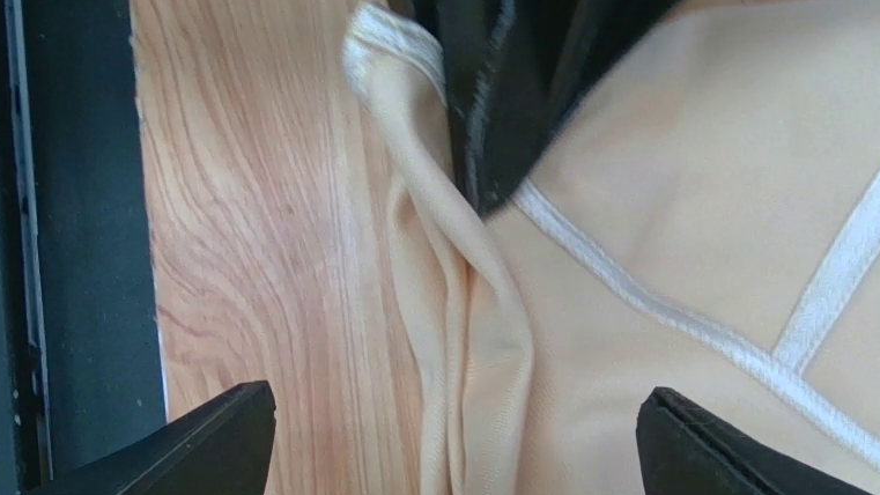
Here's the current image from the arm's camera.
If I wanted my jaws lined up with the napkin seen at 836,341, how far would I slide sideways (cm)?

Looks like 11.5cm right.

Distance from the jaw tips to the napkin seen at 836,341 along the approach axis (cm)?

The napkin seen at 836,341 is 5.4cm ahead.

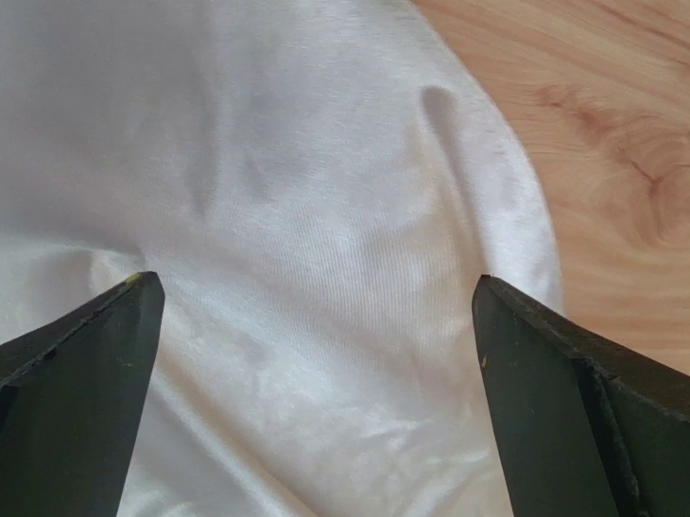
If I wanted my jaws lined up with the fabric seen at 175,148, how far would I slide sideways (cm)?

Looks like 4.0cm left.

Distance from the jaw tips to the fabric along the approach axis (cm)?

The fabric is 4.1cm ahead.

